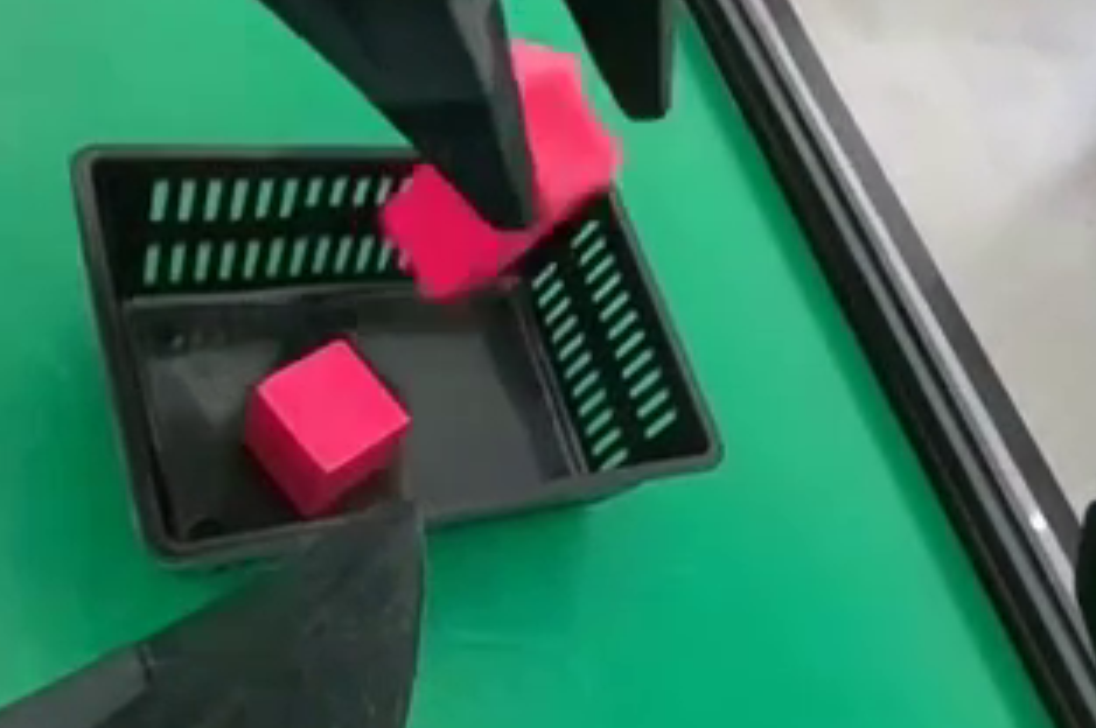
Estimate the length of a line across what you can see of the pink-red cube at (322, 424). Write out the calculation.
Actual size ≈ 3.8 cm
Edge pixels: (263, 469), (381, 381)
Size in the image = √((381 − 263)² + (469 − 381)²) = 147 px
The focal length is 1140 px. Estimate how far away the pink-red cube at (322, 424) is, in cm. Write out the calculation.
Depth = focal length × actual size ÷ size in the image = 1140 × 3.8 ÷ 147 = 29.5 cm
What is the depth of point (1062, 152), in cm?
224.9
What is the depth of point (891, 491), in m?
0.408
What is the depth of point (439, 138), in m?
0.220
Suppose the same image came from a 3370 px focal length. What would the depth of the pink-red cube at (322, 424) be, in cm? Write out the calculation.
Depth = focal length × actual size ÷ size in the image = 3370 × 3.8 ÷ 147 = 87.1 cm
